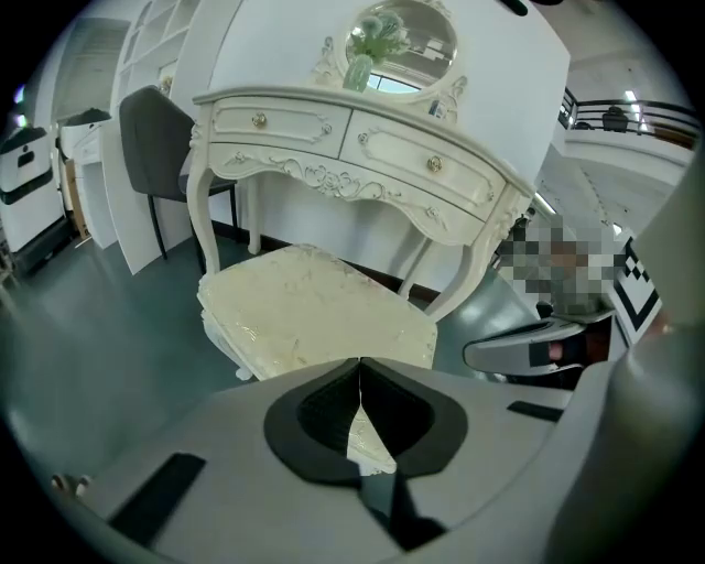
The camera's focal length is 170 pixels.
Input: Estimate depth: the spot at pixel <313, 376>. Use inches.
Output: about 3 in
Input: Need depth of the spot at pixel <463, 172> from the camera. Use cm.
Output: about 28 cm
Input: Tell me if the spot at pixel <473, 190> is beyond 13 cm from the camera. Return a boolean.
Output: true
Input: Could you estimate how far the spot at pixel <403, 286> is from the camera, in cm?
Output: about 96 cm
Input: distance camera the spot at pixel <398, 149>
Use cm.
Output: about 30 cm
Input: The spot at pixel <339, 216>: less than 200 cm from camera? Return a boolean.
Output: true
